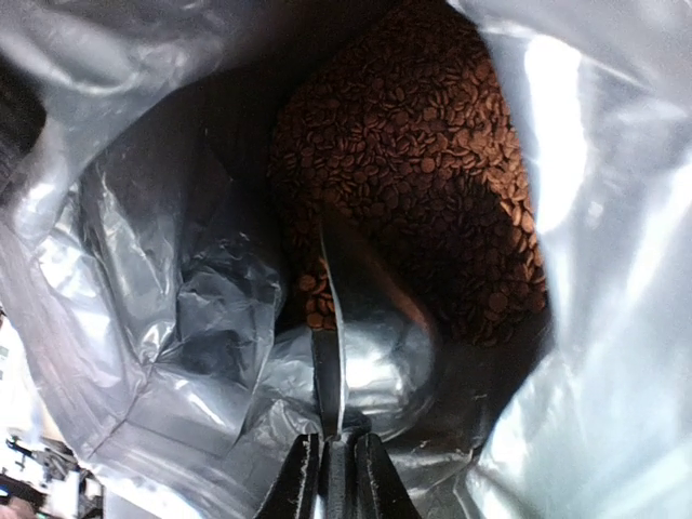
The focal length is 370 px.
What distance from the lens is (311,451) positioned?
0.261 ft

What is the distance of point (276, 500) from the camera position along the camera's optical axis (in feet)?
0.196

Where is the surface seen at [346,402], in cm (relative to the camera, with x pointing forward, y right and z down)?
(9.0, 0.3, 3.6)

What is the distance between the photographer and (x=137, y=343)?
0.376 ft

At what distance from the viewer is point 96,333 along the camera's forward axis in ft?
0.334

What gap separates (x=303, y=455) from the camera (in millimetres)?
77

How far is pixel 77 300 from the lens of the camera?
9.5 cm

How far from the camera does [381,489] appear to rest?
0.202ft

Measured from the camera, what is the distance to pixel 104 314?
0.337 ft

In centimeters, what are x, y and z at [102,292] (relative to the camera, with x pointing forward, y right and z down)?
(10.0, -7.3, 1.0)

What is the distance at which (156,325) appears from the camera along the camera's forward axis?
11.8cm

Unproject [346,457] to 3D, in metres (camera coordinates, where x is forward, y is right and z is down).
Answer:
(0.077, 0.002, 0.045)
